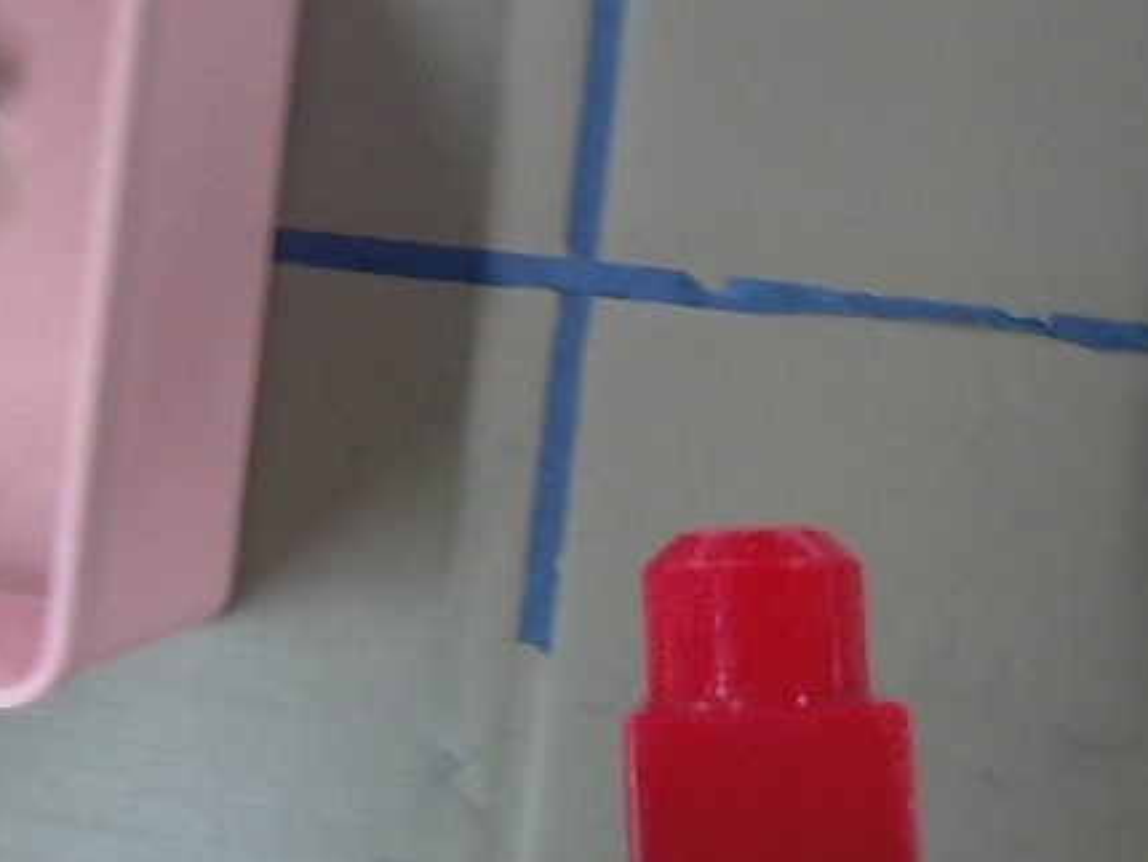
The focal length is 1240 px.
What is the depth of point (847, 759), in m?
0.141
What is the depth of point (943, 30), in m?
0.339
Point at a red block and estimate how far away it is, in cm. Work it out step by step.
Position in the image: (770, 857)
Edge pixels: (629, 807), (914, 795)
Span in pixels = sqrt((914 - 629)^2 + (807 - 795)^2) = 285 px
Physical span: about 3.3 cm
Distance from the camera = focal length * physical span / span in pixels = 1240 * 3.3 / 285 = 14.4 cm
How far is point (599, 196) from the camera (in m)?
0.343
